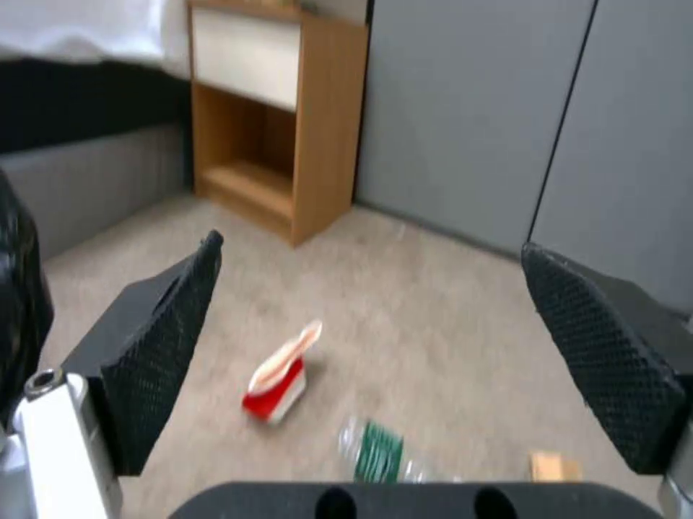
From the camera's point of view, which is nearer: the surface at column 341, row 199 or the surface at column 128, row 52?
the surface at column 128, row 52

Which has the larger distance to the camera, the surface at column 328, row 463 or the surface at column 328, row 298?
the surface at column 328, row 298

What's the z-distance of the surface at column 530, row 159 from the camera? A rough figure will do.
94cm

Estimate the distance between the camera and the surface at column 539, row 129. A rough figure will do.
91cm

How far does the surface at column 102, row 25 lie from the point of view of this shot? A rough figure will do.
71cm

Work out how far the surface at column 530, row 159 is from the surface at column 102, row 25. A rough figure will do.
103cm

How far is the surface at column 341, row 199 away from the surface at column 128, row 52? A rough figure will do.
59cm

